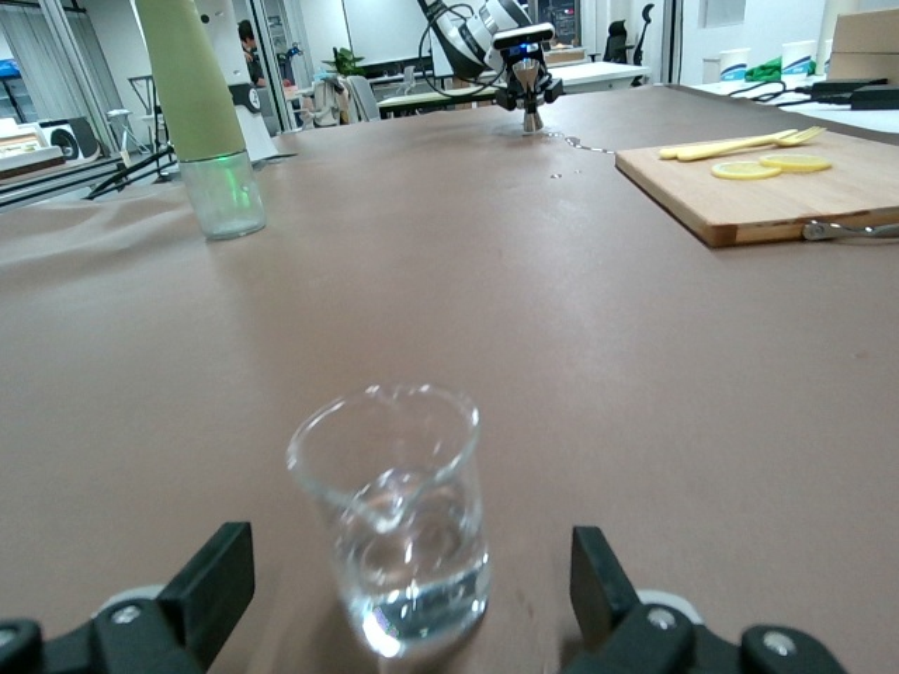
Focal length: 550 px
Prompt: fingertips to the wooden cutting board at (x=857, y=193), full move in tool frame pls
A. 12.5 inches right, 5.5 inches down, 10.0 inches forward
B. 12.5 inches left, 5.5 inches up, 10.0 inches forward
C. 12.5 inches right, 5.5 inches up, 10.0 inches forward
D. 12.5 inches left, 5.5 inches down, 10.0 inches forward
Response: C

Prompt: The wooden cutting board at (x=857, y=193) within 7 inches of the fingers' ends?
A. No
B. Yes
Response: A

